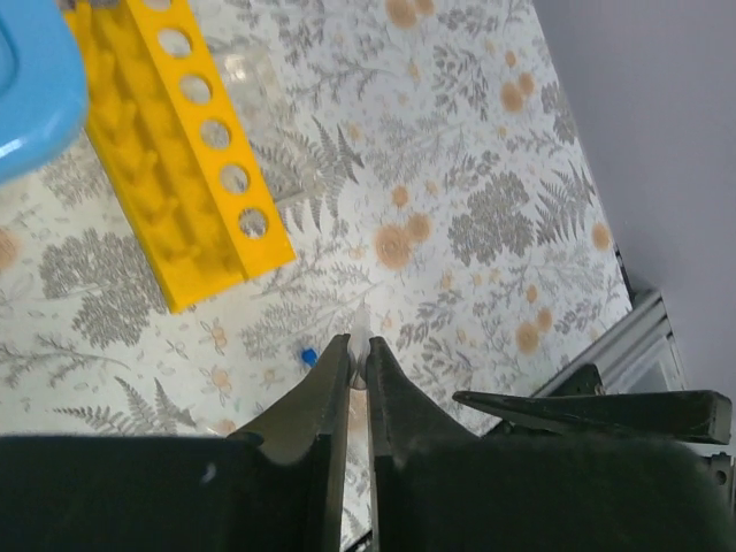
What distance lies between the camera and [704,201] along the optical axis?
0.674m

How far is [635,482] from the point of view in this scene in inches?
1.26

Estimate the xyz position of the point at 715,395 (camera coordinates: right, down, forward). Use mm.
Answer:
(148, 51, 208)

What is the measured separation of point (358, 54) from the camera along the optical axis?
1.682 feet

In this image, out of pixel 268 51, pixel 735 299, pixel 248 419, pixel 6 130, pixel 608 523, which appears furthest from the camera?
pixel 735 299

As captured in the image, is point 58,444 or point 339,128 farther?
point 339,128

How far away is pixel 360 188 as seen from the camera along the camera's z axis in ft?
1.634

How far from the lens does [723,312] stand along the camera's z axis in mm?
711

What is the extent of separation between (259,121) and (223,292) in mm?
158

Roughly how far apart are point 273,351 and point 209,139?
0.188 m

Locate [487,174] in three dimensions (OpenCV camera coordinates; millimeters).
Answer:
(143, -123, 597)

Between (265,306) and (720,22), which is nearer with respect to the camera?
(265,306)

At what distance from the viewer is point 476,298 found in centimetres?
56.8

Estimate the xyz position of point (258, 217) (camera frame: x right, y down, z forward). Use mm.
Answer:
(-78, -41, 350)

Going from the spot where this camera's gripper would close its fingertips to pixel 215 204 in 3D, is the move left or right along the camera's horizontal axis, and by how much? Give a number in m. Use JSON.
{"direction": "left", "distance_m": 0.098}

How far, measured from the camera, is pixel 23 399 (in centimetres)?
33.3

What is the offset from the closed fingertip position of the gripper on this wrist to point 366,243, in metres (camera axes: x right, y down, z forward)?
(0.001, -0.053, 0.346)

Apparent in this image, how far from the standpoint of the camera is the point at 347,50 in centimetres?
50.7

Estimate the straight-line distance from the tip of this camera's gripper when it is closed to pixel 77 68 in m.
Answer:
0.170

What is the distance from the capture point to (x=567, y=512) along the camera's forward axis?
0.031m

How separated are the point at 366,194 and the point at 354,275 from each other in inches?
3.30

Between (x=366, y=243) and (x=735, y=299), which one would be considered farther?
(x=735, y=299)

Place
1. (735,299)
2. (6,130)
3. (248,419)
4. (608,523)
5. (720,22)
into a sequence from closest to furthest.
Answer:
(608,523) < (6,130) < (248,419) < (720,22) < (735,299)

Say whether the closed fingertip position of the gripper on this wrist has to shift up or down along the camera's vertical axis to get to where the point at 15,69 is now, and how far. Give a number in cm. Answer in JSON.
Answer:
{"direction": "up", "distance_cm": 10.2}

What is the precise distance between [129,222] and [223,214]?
0.103 m

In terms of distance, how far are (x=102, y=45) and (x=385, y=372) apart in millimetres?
382

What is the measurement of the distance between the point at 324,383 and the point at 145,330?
0.322 meters
